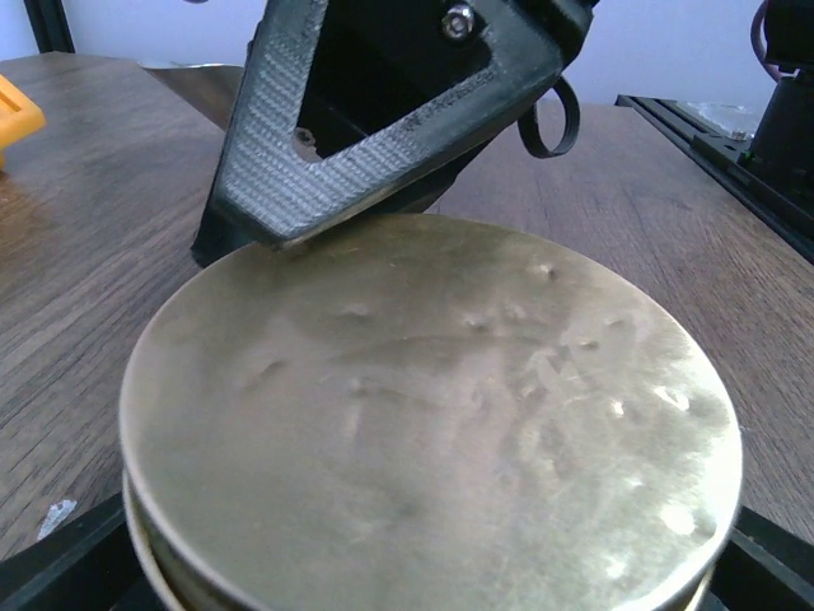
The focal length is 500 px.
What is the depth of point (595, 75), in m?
0.611
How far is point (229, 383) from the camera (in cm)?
7.1
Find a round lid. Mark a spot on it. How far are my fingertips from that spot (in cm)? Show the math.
Where the fingertips would meet: at (415, 491), depth ≈ 9.5 cm
Round lid: at (405, 413), depth ≈ 6.9 cm
Ahead = object depth − fingertip depth = 6.9 − 9.5 = -2.6 cm
Right of the fingertips ≈ -0.2 cm
Down from the fingertips ≈ -2.0 cm
Distance = √(ahead² + right² + down²) = √((-2.6)² + (-0.2)² + (-2.0)²) = 3.3 cm
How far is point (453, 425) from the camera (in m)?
0.068
